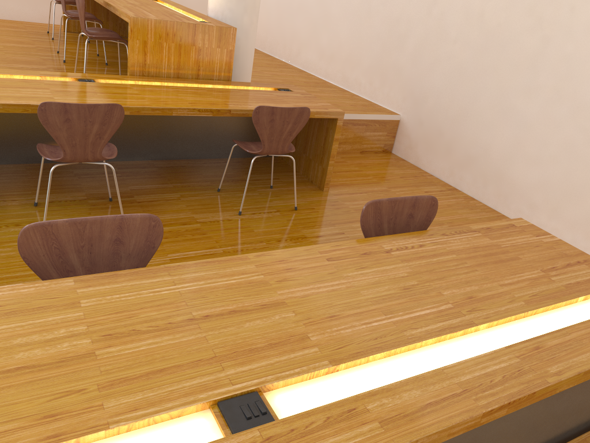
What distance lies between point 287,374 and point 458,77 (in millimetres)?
3721

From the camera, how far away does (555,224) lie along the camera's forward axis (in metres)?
3.61

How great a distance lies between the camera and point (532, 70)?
12.0 feet

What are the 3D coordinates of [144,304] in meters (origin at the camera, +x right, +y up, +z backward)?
(-0.38, -0.21, -1.27)

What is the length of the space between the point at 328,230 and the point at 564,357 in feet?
6.39

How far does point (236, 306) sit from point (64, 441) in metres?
0.53

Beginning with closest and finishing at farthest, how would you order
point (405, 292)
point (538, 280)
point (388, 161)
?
point (405, 292) → point (538, 280) → point (388, 161)

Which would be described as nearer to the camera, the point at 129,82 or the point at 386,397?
the point at 386,397

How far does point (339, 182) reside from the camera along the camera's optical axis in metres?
4.02

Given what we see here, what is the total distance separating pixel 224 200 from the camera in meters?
3.37

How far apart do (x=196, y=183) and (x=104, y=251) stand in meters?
2.09

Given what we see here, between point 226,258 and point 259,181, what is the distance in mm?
2253

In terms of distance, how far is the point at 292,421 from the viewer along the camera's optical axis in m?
1.02

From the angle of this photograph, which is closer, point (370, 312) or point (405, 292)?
point (370, 312)

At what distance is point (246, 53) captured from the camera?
4.30 meters

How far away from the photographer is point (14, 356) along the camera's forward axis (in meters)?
1.05

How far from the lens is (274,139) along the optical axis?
3.10 m

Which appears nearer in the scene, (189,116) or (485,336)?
(485,336)

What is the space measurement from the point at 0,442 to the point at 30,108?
6.96 ft

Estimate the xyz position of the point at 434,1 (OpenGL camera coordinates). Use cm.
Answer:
(120, 189, -439)

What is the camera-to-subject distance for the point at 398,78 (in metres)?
4.84

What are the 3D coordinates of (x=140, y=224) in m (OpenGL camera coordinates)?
(-0.46, -0.01, -1.51)

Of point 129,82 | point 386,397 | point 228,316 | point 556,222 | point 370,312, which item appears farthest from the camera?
point 556,222
